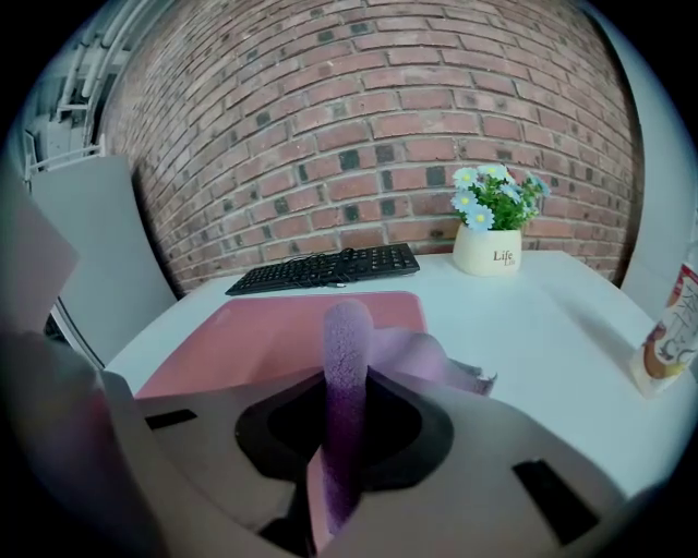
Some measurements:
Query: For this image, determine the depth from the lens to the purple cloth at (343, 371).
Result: approx. 0.086 m
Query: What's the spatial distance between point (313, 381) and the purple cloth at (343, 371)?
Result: approx. 0.017 m
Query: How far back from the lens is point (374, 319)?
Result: approx. 0.203 m
